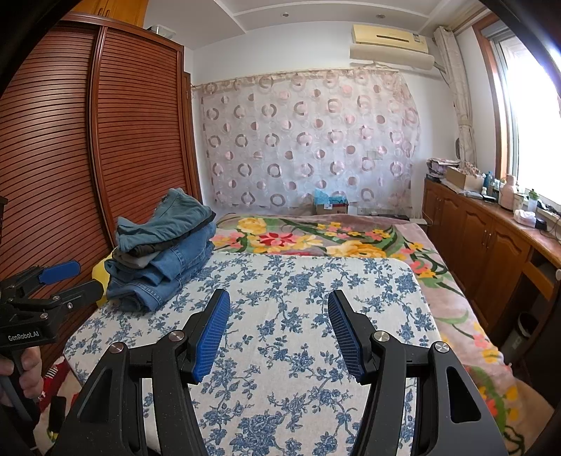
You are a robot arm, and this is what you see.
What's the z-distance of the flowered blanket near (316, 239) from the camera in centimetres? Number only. 131.0
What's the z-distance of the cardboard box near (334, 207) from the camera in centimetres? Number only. 200.6
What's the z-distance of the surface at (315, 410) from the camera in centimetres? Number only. 21.3
